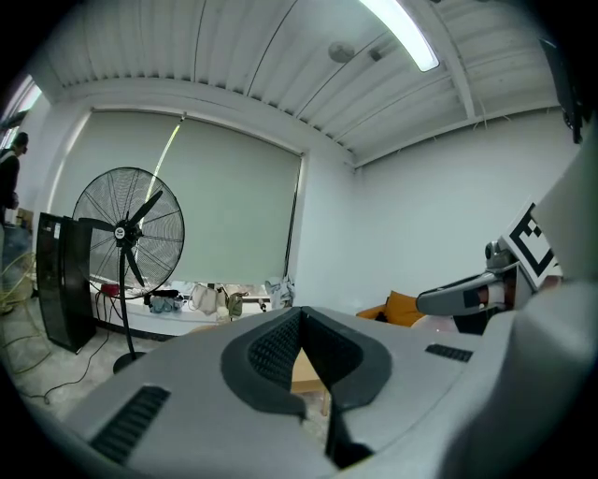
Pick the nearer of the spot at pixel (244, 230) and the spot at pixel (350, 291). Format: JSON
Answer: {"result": "spot at pixel (244, 230)"}
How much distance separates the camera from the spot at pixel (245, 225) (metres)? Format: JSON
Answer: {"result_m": 1.59}
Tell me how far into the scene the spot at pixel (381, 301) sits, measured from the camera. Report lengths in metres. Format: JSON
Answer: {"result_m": 1.65}
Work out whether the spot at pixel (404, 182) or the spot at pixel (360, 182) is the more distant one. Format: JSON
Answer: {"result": "spot at pixel (360, 182)"}
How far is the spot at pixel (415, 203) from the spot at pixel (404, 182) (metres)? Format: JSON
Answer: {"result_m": 0.35}
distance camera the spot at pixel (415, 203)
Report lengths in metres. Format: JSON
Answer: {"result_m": 1.46}
